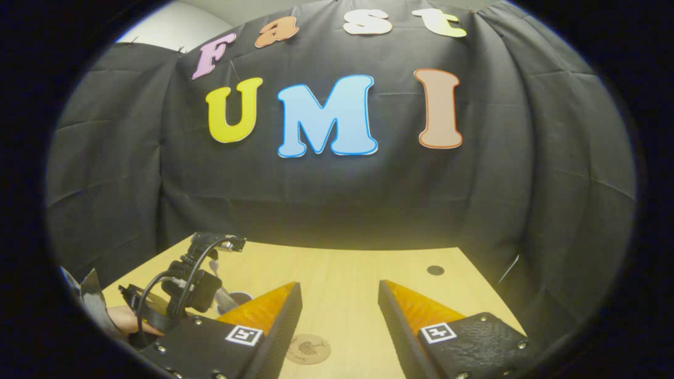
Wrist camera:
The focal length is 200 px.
> How far does the camera sit from the surface at (469, 286), in m?
0.380 m
> From this vantage point, how far off is the surface at (330, 78), in m?
0.612 m
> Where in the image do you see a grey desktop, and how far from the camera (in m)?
not in the image
> Point to the desktop, then give the depth in m.
(347, 329), 0.291 m
